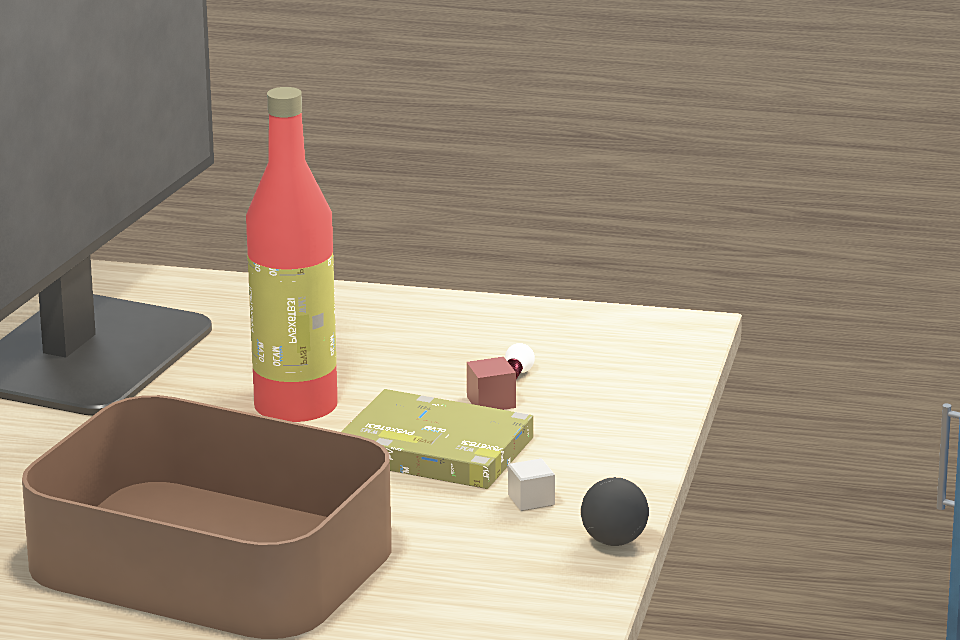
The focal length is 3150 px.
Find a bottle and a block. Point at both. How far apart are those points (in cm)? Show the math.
Bottle: pixel (291, 277), depth: about 277.1 cm
Block: pixel (531, 484), depth: about 266.5 cm
Gap across the image: about 27.4 cm
Depth gap = 277.1 - 266.5 = 10.6 cm
Total distance = sqrt(gap across the image^2 + depth gap^2) = sqrt(27.4^2 + 10.6^2) = 29.4 cm
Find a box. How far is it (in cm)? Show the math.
Location: (444, 436)
Edges: (349, 423), (518, 453)
Size in the image = sqrt((518 - 349)^2 + (453 - 423)^2) = 172 px
Physical size: about 15.3 cm
Depth = focal length * physical size / size in the image = 3150 * 15.3 / 172 = 280.2 cm
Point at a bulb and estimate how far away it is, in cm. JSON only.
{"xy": [520, 358], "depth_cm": 289.8}
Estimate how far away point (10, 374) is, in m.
2.903
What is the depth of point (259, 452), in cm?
266.6
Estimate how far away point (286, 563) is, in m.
2.459
